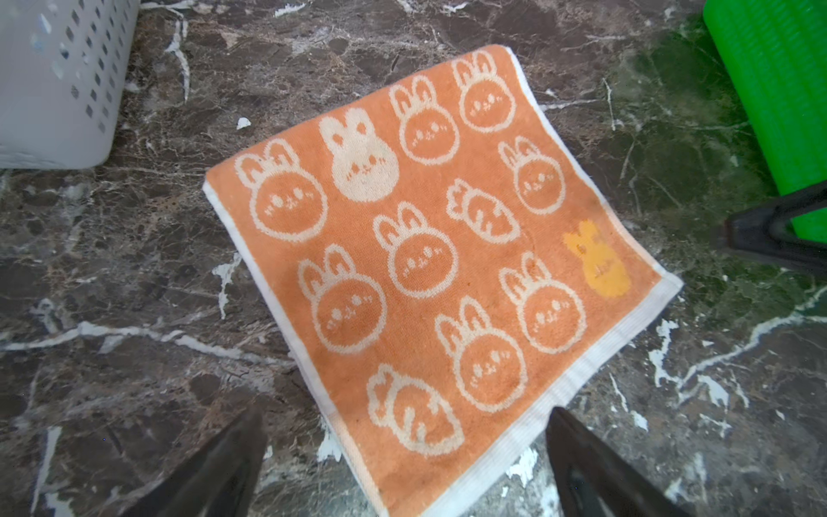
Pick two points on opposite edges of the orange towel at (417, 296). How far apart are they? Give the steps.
Physical size ≈ 26.2 cm
Edges: (297, 360), (603, 198)
Size in the image = √((603 − 297)² + (360 − 198)²) = 346 px
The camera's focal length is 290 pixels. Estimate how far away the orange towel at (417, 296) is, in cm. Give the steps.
Depth = focal length × physical size / size in the image = 290 × 26.2 / 346 = 22.0 cm
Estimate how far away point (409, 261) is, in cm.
20.4
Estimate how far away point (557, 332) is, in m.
0.206
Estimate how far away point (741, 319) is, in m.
0.237
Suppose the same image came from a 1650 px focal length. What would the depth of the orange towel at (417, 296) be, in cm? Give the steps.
Depth = focal length × physical size / size in the image = 1650 × 26.2 / 346 = 124.9 cm
